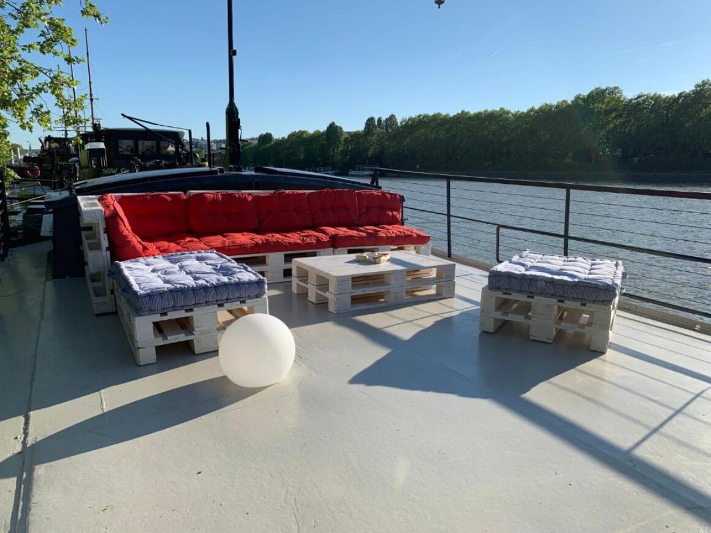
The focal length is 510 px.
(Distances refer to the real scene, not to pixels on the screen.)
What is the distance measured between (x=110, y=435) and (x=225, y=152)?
723 centimetres

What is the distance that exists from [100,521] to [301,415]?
95 cm

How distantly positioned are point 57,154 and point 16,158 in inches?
1420

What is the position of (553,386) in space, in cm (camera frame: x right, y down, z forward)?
(105, 64, 273)

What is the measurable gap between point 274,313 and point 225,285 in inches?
36.1

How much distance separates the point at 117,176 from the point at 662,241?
62.6 ft

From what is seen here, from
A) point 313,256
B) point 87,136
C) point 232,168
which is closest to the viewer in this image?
point 313,256

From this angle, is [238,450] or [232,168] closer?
[238,450]

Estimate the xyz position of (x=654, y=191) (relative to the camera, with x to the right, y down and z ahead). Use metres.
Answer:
(2.14, -0.54, 3.68)

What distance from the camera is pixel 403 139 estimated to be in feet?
232

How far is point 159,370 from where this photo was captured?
2.96m

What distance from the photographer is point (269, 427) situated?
7.59 feet

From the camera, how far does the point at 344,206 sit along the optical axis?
228 inches

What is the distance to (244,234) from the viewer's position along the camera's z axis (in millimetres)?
4980

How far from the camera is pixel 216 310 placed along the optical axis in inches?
126

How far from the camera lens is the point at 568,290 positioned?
3.22 metres

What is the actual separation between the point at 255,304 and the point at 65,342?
133cm

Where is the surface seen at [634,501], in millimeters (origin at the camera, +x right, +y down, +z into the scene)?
(975, 823, 1799)

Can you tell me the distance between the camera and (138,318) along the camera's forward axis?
9.73ft

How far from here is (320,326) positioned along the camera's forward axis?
373 centimetres

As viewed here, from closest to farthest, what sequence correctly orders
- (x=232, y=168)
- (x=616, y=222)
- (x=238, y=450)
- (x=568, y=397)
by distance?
1. (x=238, y=450)
2. (x=568, y=397)
3. (x=232, y=168)
4. (x=616, y=222)

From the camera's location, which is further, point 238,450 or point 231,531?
point 238,450

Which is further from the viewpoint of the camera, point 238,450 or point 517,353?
point 517,353
